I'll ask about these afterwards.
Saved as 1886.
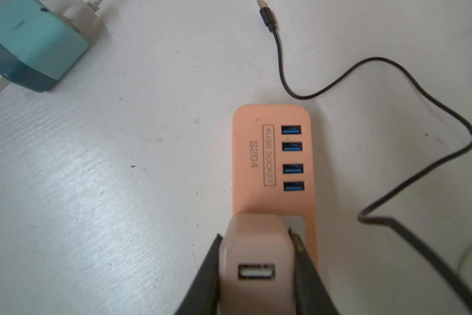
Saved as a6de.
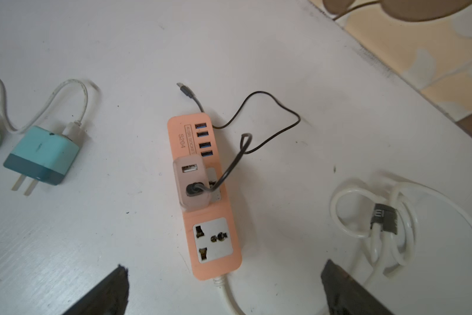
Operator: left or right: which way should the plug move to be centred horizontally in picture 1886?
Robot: right
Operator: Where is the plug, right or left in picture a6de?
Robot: left
